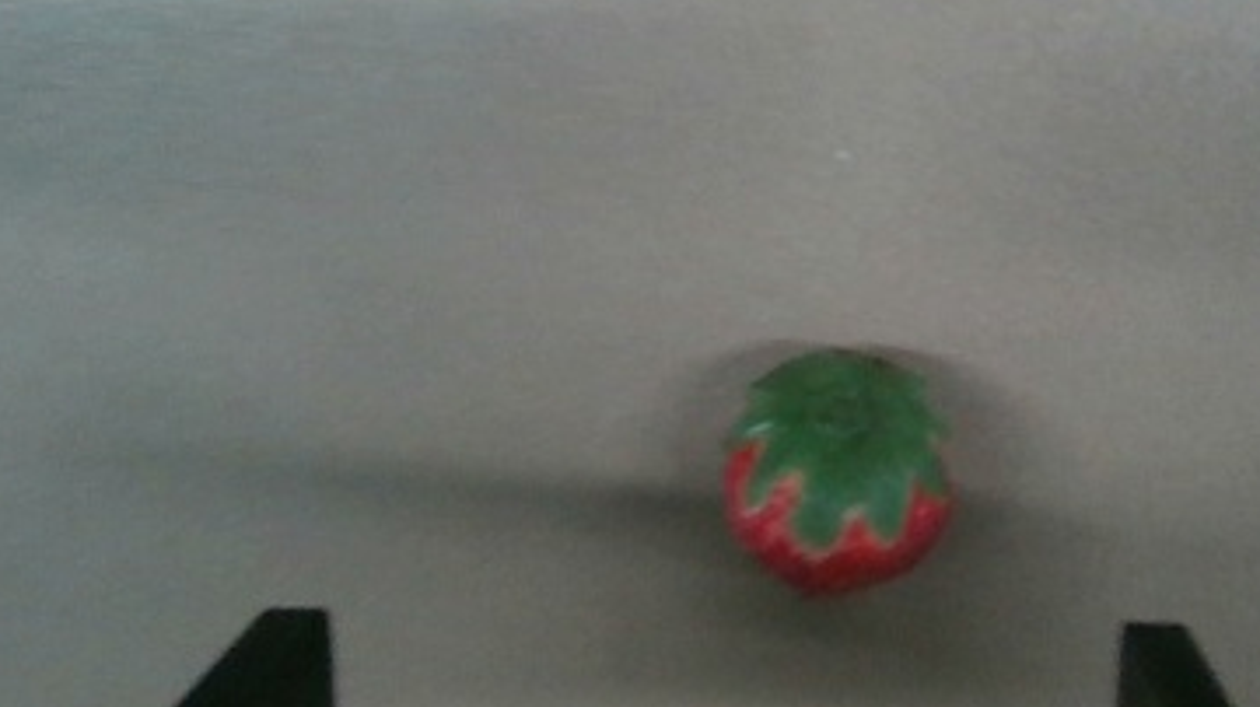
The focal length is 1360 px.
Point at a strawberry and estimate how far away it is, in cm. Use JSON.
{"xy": [838, 484], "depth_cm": 17.0}
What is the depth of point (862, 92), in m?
0.189
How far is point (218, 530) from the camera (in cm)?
20.7
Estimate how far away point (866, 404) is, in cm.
17.8
